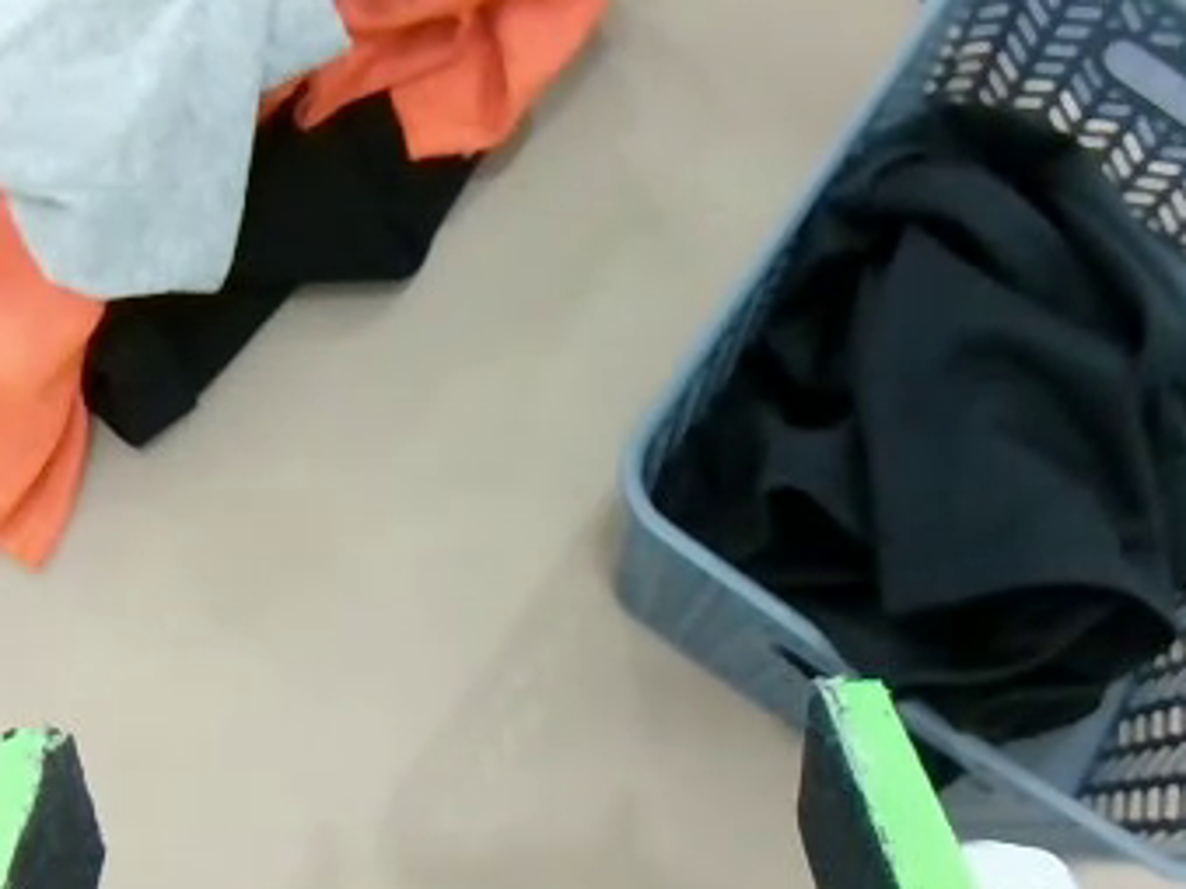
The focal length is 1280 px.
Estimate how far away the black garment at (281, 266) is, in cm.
49.9
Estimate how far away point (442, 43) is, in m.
0.494
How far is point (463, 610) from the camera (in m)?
0.462
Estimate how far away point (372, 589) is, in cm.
46.4
